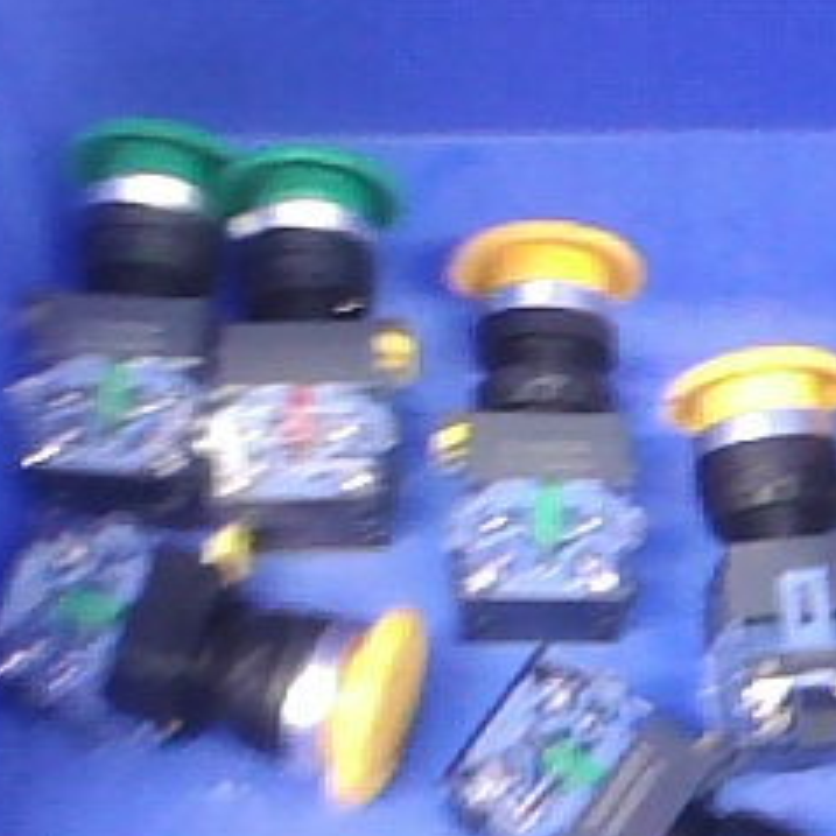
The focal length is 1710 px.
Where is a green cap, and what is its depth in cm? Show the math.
Position in the image: (271, 176)
Opposite edges: (232, 175), (395, 191)
Apparent size = √((395 − 232)² + (191 − 175)²) = 164 px
True size ≈ 3.3 cm
Depth = focal length × true size ÷ apparent size = 1710 × 3.3 ÷ 164 = 34.4 cm
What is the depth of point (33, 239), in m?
0.345
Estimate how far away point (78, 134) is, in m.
0.352
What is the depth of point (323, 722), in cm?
31.0
